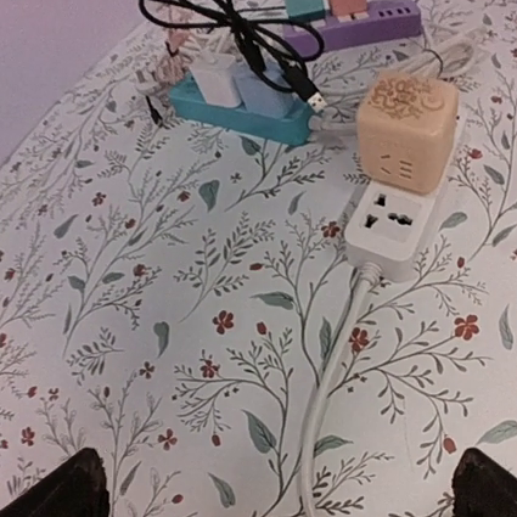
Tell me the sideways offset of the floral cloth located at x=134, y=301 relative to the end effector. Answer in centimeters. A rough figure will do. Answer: Left 12 centimeters.
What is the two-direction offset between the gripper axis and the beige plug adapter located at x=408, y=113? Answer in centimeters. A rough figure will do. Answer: Right 8 centimeters; up 7 centimeters.
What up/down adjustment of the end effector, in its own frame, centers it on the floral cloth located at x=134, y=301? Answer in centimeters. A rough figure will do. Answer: Down 7 centimeters.
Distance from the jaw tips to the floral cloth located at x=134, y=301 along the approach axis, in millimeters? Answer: 217 millimeters.
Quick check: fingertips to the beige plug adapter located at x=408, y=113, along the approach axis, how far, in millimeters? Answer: 186 millimeters.
